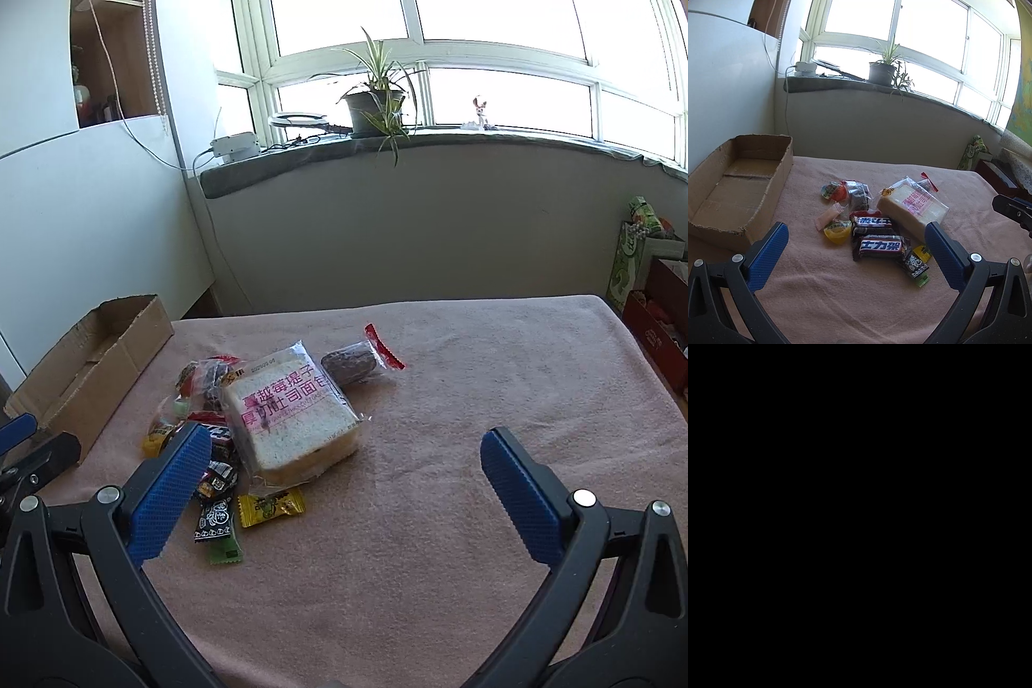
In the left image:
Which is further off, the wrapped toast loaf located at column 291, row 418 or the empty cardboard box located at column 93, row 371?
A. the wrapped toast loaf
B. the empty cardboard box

B

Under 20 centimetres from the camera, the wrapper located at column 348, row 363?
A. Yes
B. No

B

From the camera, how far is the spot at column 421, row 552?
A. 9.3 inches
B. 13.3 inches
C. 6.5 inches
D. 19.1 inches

C

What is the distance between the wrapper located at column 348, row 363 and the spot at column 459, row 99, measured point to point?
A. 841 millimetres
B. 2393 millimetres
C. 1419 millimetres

C

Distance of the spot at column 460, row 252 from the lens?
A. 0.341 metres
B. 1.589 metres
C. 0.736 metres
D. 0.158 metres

C

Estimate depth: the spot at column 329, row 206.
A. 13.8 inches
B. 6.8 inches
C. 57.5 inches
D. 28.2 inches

D

